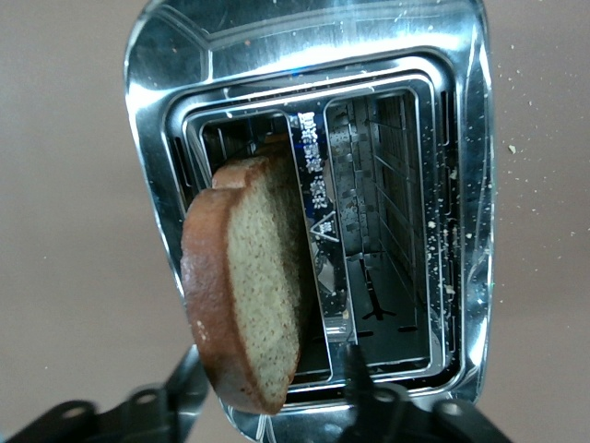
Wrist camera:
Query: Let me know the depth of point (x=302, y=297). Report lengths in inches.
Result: 7.6 in from the camera.
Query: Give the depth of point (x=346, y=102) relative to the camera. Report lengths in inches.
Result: The camera is 5.6 in from point (x=346, y=102).
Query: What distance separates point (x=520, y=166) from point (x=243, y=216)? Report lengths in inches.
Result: The distance is about 11.8 in.
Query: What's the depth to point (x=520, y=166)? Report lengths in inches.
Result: 12.9 in from the camera.
